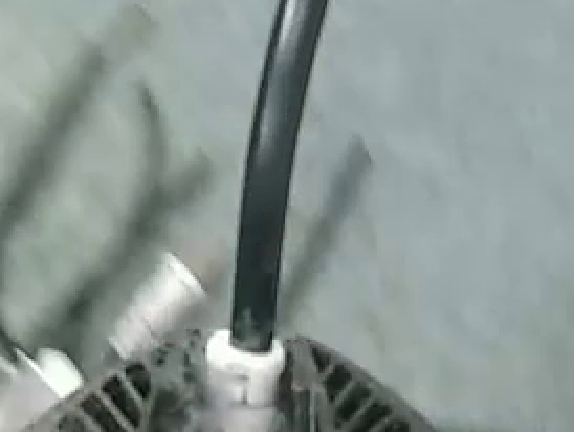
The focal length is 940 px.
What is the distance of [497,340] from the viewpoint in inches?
13.93

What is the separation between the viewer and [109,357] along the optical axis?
1.120ft

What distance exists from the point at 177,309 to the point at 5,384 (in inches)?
2.52

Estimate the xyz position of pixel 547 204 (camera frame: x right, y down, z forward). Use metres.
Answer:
(0.105, -0.005, 0.379)

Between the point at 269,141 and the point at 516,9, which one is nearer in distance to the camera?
the point at 269,141

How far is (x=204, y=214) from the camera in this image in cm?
36.9

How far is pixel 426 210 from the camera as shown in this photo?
375 millimetres

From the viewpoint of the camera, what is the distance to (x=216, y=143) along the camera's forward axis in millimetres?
383

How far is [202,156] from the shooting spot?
14.95 inches

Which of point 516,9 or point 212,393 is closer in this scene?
point 212,393

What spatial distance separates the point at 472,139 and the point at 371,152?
0.141ft

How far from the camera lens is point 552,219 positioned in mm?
377

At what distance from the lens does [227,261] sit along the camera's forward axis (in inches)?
14.19

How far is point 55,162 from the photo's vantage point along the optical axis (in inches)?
14.71

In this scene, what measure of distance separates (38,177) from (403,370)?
159mm

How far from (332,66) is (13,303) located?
162 mm

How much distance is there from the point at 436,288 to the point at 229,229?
0.273 ft

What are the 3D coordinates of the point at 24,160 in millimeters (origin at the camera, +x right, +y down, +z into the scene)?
(-103, -22, 373)

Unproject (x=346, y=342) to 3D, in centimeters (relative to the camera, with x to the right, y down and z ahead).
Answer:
(2.2, 4.7, 35.1)
